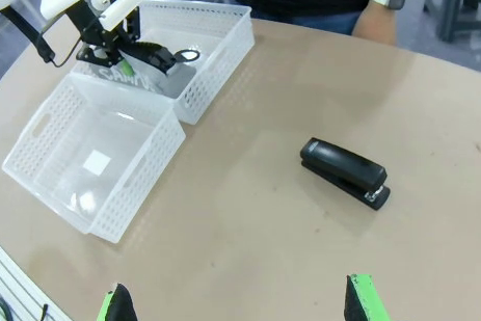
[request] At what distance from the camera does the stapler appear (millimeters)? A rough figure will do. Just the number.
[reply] 427
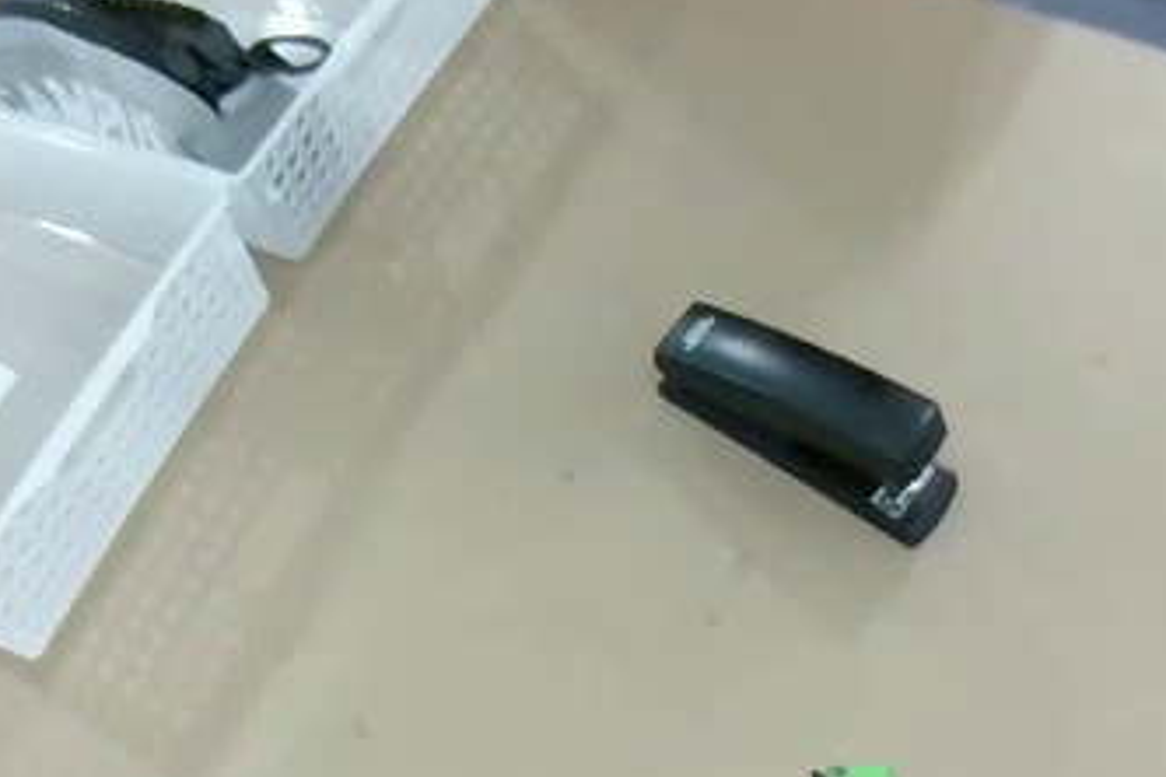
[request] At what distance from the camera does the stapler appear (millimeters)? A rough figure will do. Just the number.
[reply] 427
